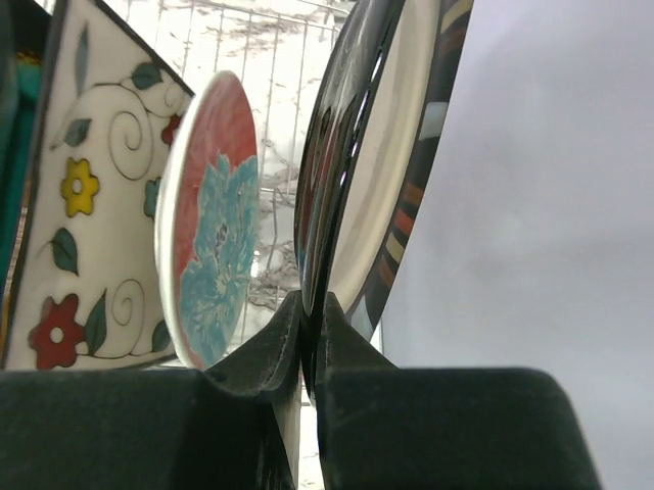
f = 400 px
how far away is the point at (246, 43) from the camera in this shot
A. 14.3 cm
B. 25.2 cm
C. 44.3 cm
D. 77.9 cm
C. 44.3 cm
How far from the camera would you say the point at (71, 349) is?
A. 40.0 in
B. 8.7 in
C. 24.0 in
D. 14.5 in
B. 8.7 in
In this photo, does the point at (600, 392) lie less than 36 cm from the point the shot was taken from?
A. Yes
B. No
A. Yes
